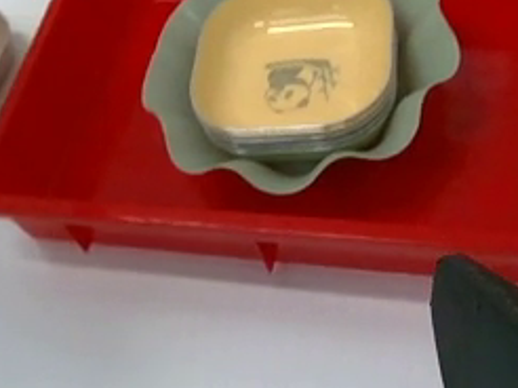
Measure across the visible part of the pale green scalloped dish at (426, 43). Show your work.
True size ≈ 21.3 cm
Opposite edges: (158, 118), (440, 13)
Size in pixels = √((440 - 158)² + (118 - 13)²) = 301 px
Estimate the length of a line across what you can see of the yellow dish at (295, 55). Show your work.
True size ≈ 14.7 cm
Opposite edges: (196, 57), (394, 57)
Size in pixels = 394 - 196 = 198 px
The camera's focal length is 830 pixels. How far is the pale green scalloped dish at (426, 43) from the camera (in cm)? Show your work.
Distance = focal length × true size / size in pixels = 830 × 21.3 / 301 = 58.7 cm
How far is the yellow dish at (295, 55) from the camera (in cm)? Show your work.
Distance = focal length × true size / size in pixels = 830 × 14.7 / 198 = 61.6 cm
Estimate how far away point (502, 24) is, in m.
0.639
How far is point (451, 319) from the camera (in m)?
0.136
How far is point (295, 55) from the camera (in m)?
0.629
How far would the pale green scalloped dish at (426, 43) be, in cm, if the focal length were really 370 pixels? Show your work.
Distance = focal length × true size / size in pixels = 370 × 21.3 / 301 = 26.2 cm
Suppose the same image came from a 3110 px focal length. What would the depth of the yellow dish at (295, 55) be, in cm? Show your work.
Distance = focal length × true size / size in pixels = 3110 × 14.7 / 198 = 230.9 cm
